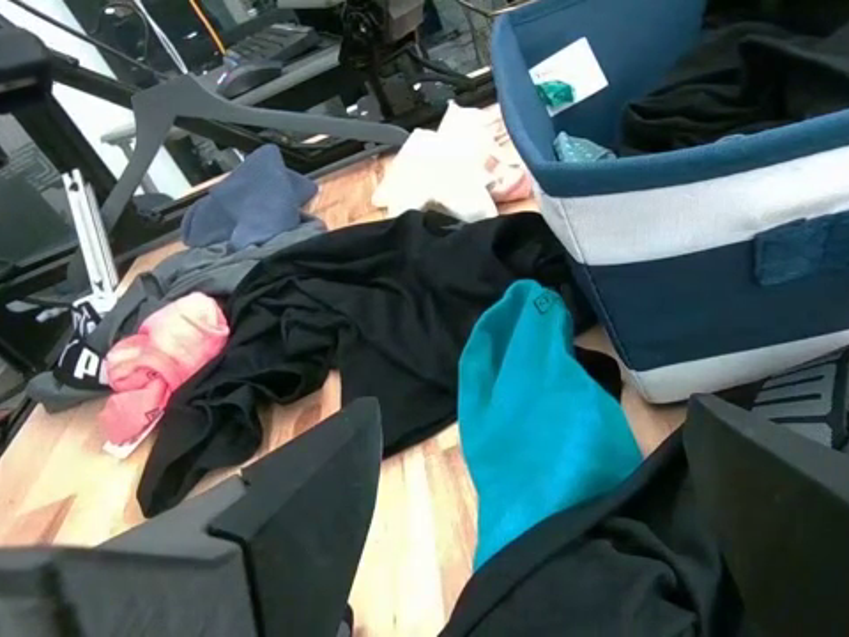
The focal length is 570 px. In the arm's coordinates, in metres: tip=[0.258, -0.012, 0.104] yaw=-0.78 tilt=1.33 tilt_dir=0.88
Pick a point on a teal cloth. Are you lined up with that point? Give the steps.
Teal cloth: at (529, 425)
Where the gripper would land if lowered vertically: (623, 602)
Offset right in the picture ≈ -0.024 m
Offset up in the picture ≈ 0.083 m
Picture right, in the arm's axes = (cos(yaw), sin(yaw)) = (cos(-0.78), sin(-0.78)) = (0.711, -0.703)
Picture up, in the arm's axes = (-sin(yaw), cos(yaw)) = (0.703, 0.711)
Move = offset right * picture right + offset up * picture up = -0.024 * (0.711, -0.703) + 0.083 * (0.703, 0.711) = (0.041, 0.076) m
Goal = tip + move = (0.258, -0.012) + (0.041, 0.076) = (0.299, 0.064) m
Length of the move = sqrt(0.041^2 + 0.076^2) = 0.086 m
Lined up (within 0.02 m)? 0.086 >= 0.02, so no
